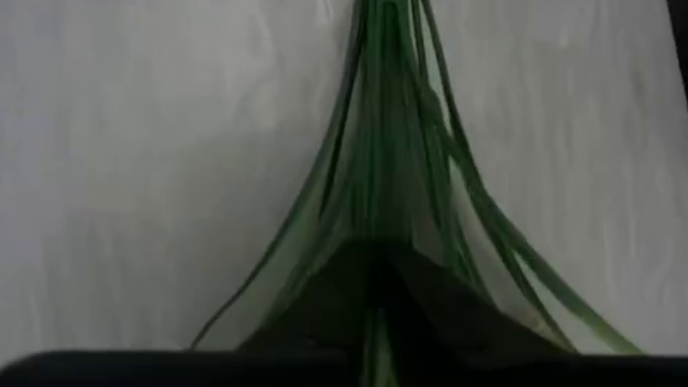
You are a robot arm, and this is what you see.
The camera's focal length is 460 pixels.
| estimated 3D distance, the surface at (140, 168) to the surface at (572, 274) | 140 mm. |
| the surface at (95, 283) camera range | 122 mm. |
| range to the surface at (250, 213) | 131 mm. |
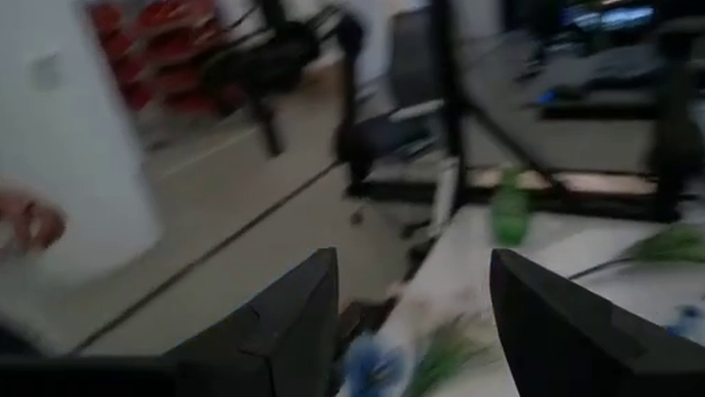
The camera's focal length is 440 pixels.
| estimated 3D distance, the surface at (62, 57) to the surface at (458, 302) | 2492 mm. |
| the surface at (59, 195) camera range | 2430 mm. |
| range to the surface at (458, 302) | 624 mm. |
